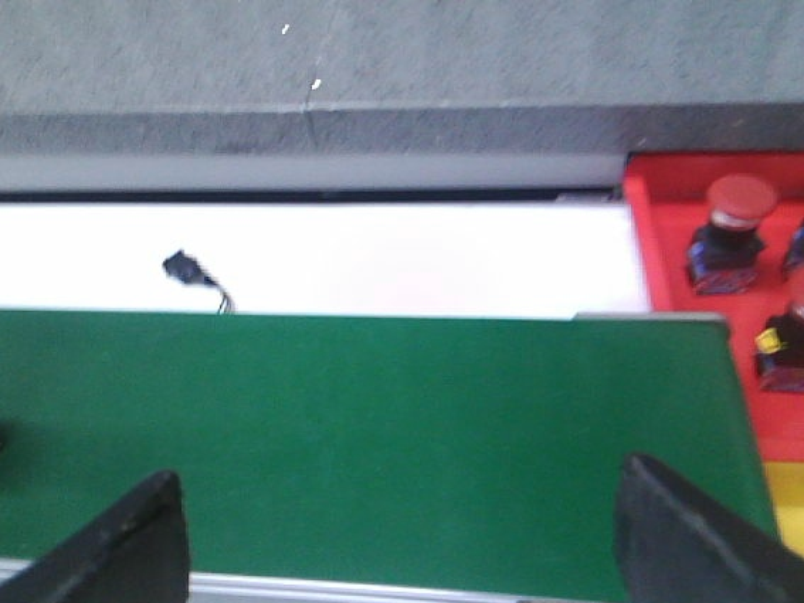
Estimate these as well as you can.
To center on the red tray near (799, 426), the arm must translate right.
The gripper's remaining advance to be level with the red tray is 25.5 cm.
The separation between the fingertips and the red button near (745, 197) measures 37.3 cm.
